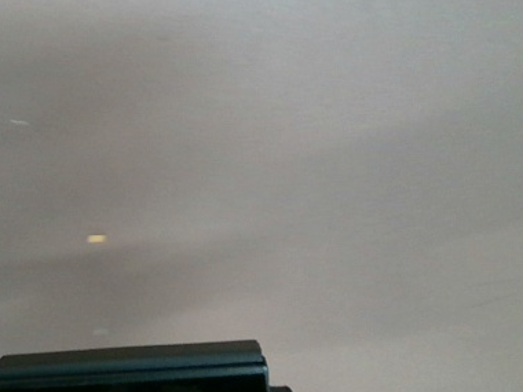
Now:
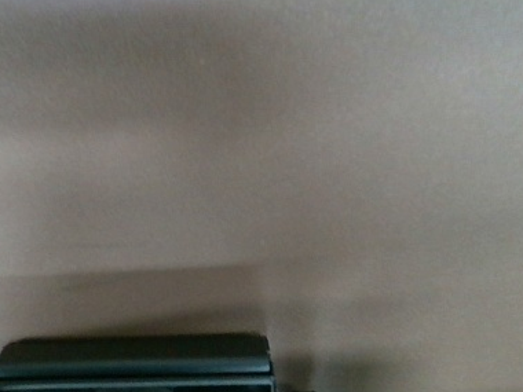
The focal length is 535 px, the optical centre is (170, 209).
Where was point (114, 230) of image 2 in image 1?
[508, 272]
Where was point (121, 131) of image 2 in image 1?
[520, 225]
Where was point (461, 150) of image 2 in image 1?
out of view
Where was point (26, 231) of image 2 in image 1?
[463, 278]
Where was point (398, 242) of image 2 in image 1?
out of view
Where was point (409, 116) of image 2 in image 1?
out of view
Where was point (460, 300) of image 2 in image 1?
out of view
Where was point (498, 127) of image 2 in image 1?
out of view
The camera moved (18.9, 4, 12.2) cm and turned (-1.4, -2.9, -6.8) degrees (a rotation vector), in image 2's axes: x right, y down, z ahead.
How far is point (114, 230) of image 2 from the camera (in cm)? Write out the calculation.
Match in image 1: (508, 272)
Lens distortion: small
Without the rotation = (508, 272) rotated by (1.4, 2.9, 6.8) degrees = (536, 303)
Disparity in x = 536 - 114 = 422 px
Pixels from centre = 536 - 170 = 366 px
Depth = (focal length * move right - pixels from centre * move ahead) / disparity = (535 * 18.9 - 366 * 12.2) / 422 = (10111.5 - 4465.2) / 422 = 5646.3 / 422 = 13.4 cm
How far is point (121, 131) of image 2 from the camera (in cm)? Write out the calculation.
Match in image 1: (520, 225)
Lens distortion: small
Without the rotation = (520, 225) rotated by (1.4, 2.9, 6.8) degrees = (556, 257)
Disparity in x = 556 - 121 = 435 px
Pixels from centre = 556 - 170 = 386 px
Depth = (focal length * move right - pixels from centre * move ahead) / disparity = (535 * 18.9 - 386 * 12.2) / 435 = (10111.5 - 4709.2) / 435 = 5402.3 / 435 = 12.4 cm
